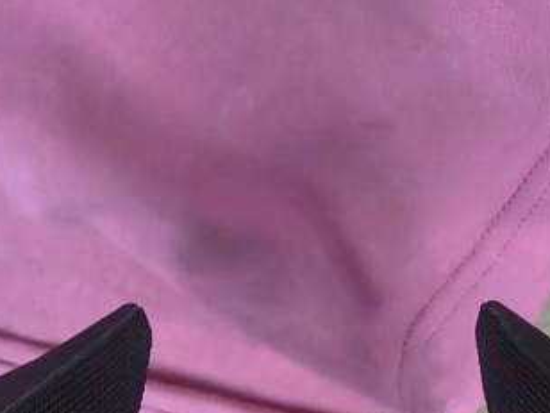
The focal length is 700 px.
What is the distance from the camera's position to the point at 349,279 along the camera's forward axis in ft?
0.599

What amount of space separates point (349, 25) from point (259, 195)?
4.6 centimetres

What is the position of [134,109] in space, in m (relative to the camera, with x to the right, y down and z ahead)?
(-0.031, -0.022, 0.163)

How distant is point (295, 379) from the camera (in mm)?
200

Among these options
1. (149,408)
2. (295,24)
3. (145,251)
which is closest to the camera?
(295,24)

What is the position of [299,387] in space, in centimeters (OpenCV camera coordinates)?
(0.7, 5.2, 20.1)

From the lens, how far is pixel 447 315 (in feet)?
0.613

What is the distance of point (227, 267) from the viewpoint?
0.182 meters

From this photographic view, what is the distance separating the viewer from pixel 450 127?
16.1 centimetres

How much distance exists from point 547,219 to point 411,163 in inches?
1.53

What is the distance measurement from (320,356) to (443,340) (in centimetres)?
3.5

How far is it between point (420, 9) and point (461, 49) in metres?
0.013

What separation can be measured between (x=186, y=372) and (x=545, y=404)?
12.0cm

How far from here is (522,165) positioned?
0.542 feet

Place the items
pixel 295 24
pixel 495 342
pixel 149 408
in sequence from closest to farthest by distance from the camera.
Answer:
pixel 495 342
pixel 295 24
pixel 149 408

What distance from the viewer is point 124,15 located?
0.153 metres

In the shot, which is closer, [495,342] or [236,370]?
[495,342]

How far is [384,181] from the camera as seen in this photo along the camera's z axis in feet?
0.554

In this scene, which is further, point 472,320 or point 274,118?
point 472,320

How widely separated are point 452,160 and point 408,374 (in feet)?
0.221

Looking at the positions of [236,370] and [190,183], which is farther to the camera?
[236,370]

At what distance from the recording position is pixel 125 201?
0.571 feet

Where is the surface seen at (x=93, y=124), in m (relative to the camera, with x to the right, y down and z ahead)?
(-0.041, -0.019, 0.165)
